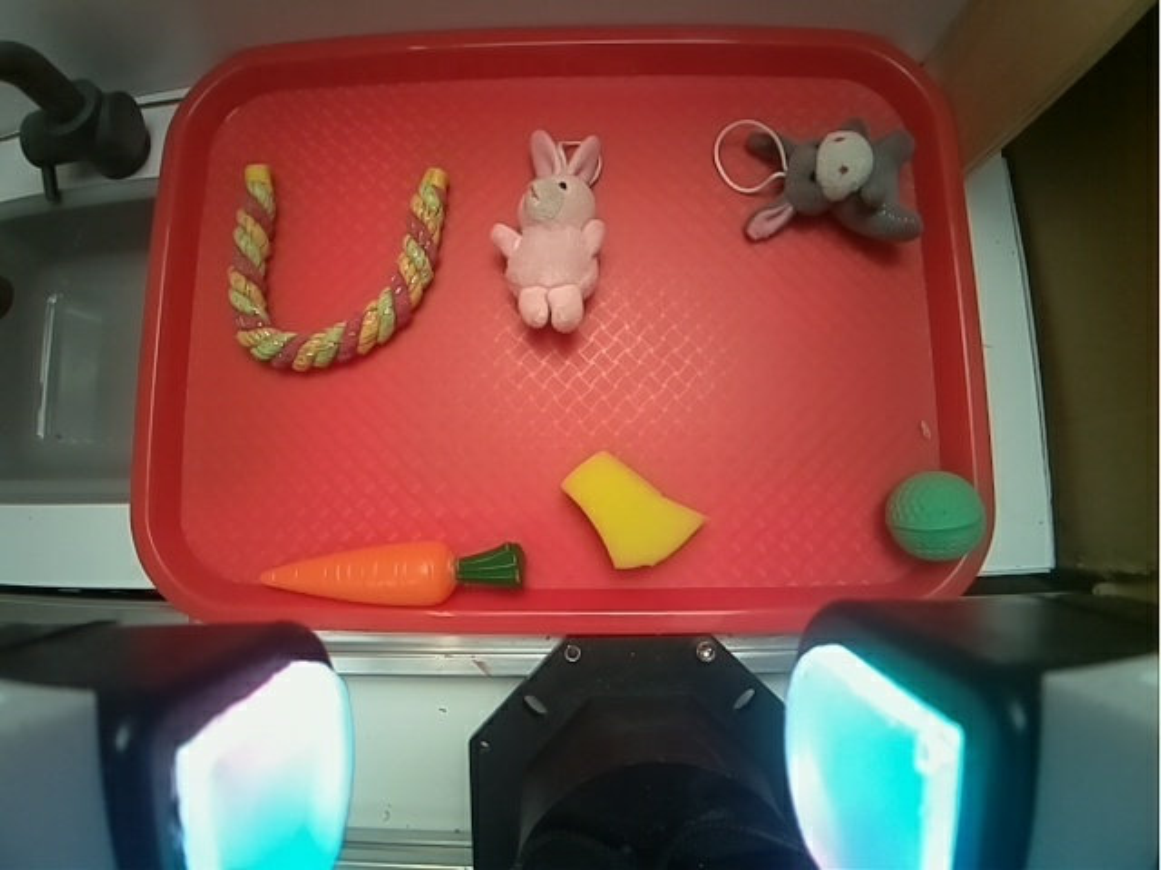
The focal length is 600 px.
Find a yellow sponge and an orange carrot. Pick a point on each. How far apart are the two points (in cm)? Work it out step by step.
Yellow sponge: at (628, 510), depth ~ 25.9 cm
Orange carrot: at (389, 573), depth ~ 25.9 cm
Offset in the image plane ~ 10.7 cm
Depth offset = 25.9 - 25.9 = 0.0 cm
Straight-line distance = sqrt(offset in the image plane**2 + depth offset**2) = sqrt(10.7**2 + 0.0**2) = 10.7 cm
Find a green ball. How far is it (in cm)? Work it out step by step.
Location: (935, 513)
Edge pixels: (886, 516), (985, 516)
Apparent size = 985 - 886 = 99 px
True size ~ 4.1 cm
Depth = focal length * true size / apparent size = 600 * 4.1 / 99 = 24.8 cm
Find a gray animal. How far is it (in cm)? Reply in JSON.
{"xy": [839, 185], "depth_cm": 26.1}
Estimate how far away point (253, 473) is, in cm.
28.4
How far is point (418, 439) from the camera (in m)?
0.282
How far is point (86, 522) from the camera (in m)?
0.297
